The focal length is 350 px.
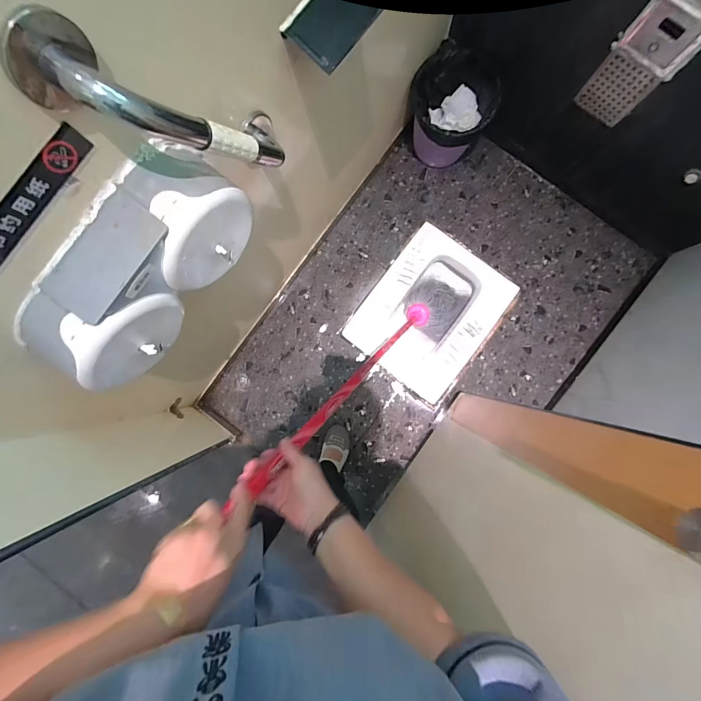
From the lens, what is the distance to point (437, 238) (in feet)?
3.890

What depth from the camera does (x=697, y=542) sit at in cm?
26.9

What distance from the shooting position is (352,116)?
2.801 feet

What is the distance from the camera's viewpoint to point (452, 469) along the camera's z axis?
81.3 centimetres

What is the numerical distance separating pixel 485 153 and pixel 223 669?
140.9 cm

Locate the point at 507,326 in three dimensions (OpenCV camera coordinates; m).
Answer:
(0.528, -0.080, 1.159)

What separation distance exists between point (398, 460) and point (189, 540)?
0.928m

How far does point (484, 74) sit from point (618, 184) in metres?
0.645

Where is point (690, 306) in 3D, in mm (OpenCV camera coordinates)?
(888, -115, 902)

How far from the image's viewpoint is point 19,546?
44.7 cm

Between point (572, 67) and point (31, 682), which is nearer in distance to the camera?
point (31, 682)

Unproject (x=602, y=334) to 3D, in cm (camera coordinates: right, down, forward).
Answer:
(82.0, -5.3, 112.4)

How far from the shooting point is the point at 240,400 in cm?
118.5

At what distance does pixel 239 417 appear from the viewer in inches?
46.35

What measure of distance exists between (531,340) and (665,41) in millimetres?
747

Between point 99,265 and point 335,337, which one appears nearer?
point 99,265

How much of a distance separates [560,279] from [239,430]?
1195mm

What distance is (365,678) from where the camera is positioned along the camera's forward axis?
227mm

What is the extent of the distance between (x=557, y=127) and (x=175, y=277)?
107.4cm

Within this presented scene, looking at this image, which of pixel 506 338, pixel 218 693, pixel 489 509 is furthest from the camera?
pixel 506 338

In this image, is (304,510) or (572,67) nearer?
(304,510)

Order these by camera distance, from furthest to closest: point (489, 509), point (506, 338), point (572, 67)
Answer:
point (506, 338) → point (572, 67) → point (489, 509)

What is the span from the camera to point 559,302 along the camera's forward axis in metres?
1.158
